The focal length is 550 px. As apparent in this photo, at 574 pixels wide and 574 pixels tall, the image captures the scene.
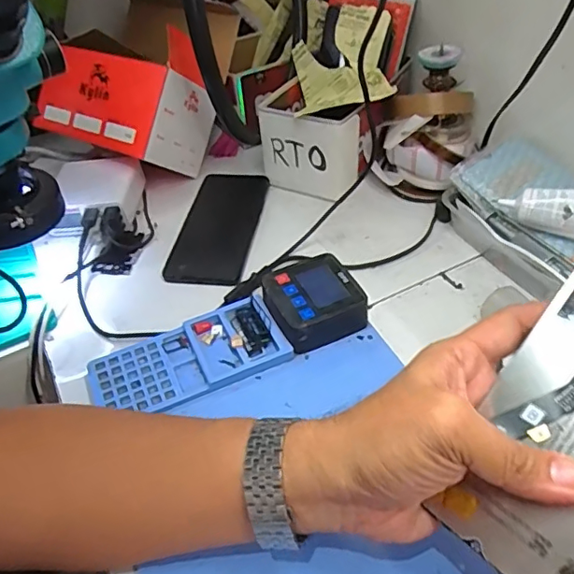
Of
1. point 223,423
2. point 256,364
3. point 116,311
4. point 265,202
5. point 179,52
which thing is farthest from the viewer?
point 179,52

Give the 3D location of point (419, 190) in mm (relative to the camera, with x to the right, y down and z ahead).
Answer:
(140, -102, 577)

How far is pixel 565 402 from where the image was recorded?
25.6cm

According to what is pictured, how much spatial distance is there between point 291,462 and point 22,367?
0.309 metres

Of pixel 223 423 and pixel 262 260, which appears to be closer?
pixel 223 423

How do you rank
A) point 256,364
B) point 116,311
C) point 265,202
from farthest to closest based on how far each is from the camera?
point 265,202 > point 116,311 > point 256,364

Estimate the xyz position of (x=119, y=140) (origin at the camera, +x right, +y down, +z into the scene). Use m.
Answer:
(-0.176, -0.153, 0.572)

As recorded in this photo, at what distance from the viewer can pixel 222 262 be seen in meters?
0.511

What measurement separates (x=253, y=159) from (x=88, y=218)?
20.7 centimetres

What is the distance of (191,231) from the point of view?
543 millimetres

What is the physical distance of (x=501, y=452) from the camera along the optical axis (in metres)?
0.231

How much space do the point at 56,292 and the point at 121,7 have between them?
1.405 feet

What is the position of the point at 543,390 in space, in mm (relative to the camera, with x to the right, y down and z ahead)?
(124, 50, 263)

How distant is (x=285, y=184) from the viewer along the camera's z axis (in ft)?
1.947

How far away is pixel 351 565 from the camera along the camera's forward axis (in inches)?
12.34

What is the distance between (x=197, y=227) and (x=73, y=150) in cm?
24.9

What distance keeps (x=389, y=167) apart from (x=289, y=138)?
0.124 metres

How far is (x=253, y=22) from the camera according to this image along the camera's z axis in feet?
2.259

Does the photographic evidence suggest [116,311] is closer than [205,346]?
No

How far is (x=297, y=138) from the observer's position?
1.798 feet

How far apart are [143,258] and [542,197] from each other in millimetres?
367

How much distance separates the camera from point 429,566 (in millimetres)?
312

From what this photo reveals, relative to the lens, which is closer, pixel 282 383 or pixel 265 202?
pixel 282 383
